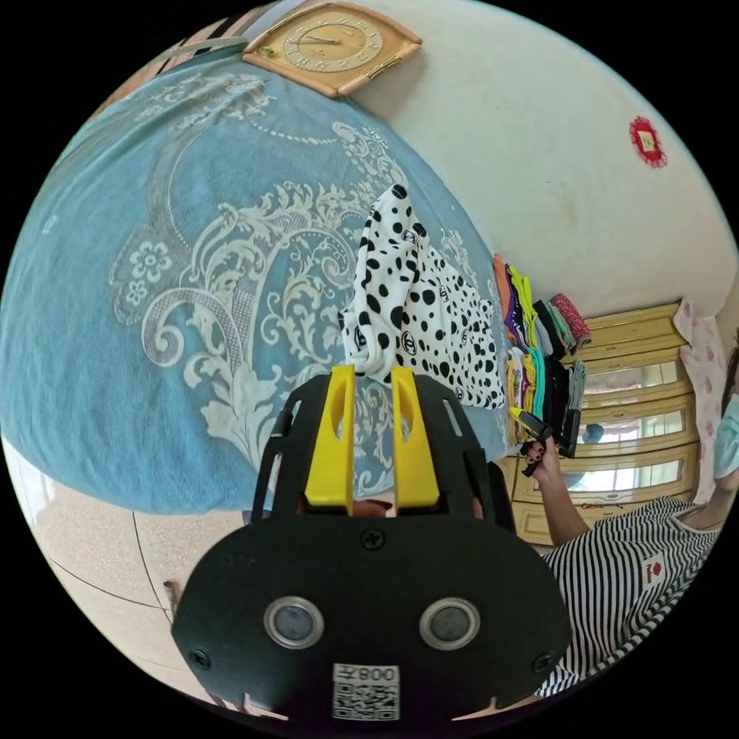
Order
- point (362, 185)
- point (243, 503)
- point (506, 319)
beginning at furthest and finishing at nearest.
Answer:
point (506, 319)
point (362, 185)
point (243, 503)

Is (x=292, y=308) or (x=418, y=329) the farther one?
(x=418, y=329)

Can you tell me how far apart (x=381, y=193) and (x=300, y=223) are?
301 mm

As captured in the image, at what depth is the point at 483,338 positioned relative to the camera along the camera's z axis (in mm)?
665

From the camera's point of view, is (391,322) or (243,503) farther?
(391,322)

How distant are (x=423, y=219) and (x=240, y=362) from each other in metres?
0.649

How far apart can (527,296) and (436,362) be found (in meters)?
1.094

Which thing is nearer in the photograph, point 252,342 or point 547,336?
point 252,342

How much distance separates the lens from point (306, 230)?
273 millimetres

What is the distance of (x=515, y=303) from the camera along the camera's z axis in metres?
1.048

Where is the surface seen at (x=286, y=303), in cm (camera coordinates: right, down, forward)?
(-10.2, -8.9, 24.4)

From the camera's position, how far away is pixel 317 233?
286mm

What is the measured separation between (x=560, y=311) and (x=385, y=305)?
6.043 ft

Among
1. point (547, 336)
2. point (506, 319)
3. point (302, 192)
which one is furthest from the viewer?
point (547, 336)

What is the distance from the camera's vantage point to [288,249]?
0.250m

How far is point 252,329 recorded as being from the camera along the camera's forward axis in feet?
0.698

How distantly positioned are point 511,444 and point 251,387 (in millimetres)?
1103

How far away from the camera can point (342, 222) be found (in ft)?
1.068

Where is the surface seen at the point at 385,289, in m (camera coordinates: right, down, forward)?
(0.023, -0.139, 0.329)

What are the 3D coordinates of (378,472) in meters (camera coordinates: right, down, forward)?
(0.011, 0.140, 0.302)

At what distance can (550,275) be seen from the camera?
1204 millimetres

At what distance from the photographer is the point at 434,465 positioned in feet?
0.235

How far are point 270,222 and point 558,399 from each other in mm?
1730
